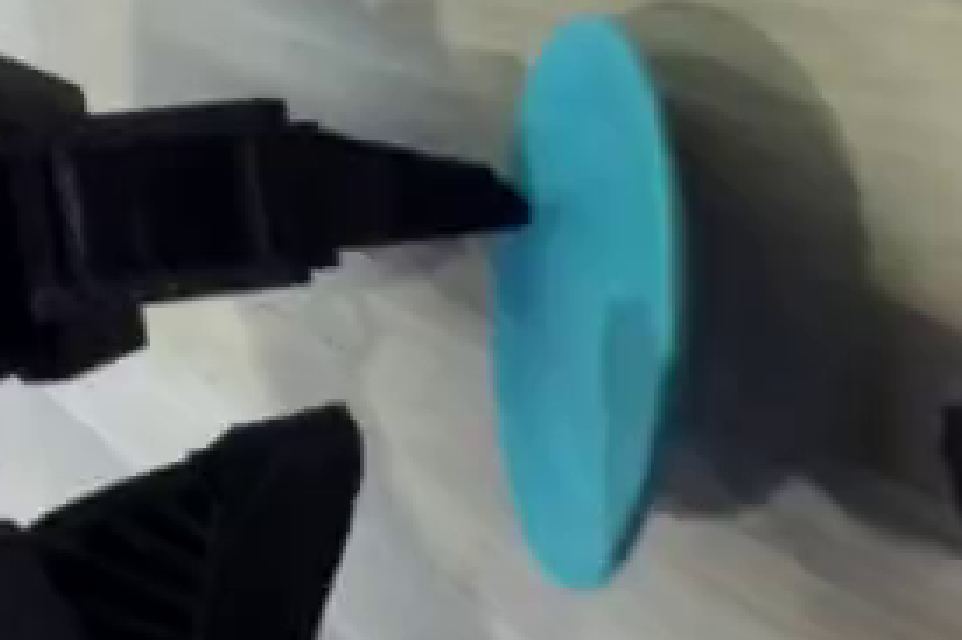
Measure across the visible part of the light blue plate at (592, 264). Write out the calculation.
Real size ≈ 11.2 cm
Opposite edges: (589, 19), (589, 585)
Size in the image = 585 - 19 = 566 px
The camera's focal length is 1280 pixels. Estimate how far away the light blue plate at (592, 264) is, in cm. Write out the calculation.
Distance from the camera = focal length · real size / size in the image = 1280 · 11.2 / 566 = 25.3 cm
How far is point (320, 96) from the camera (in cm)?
36.0
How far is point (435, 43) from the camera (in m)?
0.320
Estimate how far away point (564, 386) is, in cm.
26.9
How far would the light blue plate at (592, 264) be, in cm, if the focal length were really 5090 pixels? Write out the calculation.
Distance from the camera = focal length · real size / size in the image = 5090 · 11.2 / 566 = 100.7 cm
